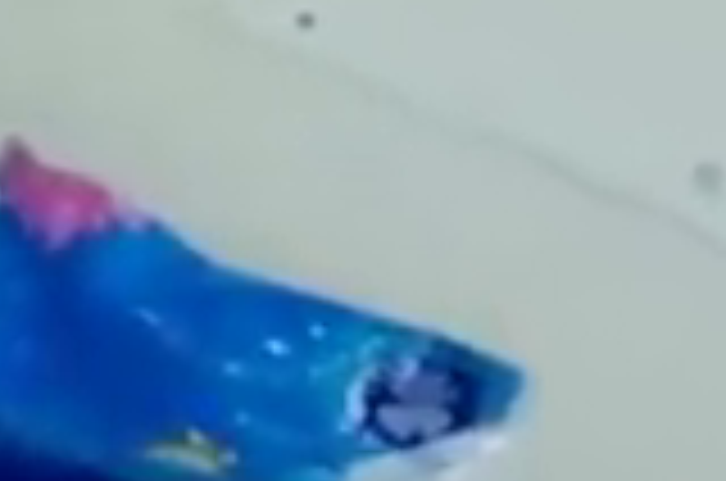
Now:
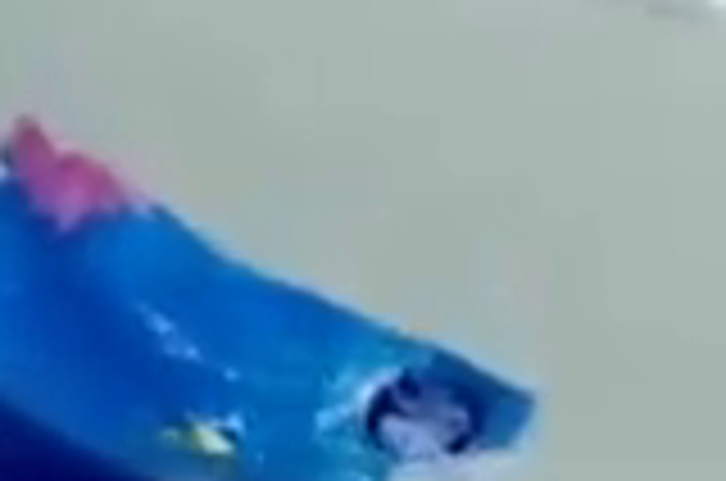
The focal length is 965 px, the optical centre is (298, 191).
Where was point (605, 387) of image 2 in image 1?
out of view
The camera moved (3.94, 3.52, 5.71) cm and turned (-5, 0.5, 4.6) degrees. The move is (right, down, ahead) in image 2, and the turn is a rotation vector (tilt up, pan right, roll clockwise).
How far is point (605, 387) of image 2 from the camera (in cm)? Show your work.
In image 1: out of view, so can't triangulate
Estimated depth ≈ 18.1 cm
